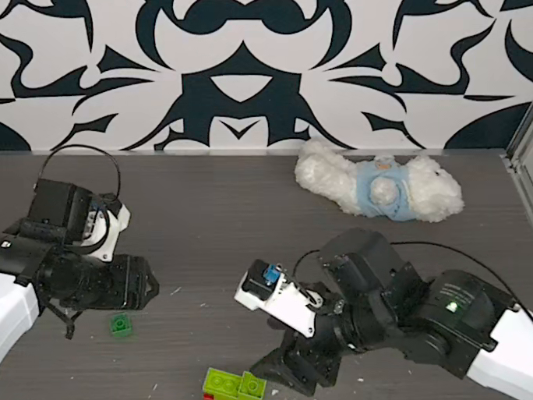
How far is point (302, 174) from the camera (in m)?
1.059
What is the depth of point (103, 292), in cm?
71.0
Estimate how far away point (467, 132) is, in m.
1.244
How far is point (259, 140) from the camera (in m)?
1.241
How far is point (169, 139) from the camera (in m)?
1.249
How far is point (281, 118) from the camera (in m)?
1.219
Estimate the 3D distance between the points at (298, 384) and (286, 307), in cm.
8.6
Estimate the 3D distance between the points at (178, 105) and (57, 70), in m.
0.243
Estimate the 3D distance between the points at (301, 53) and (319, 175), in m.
0.236
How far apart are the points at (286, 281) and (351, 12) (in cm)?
61.7
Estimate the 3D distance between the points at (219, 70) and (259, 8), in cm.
14.2
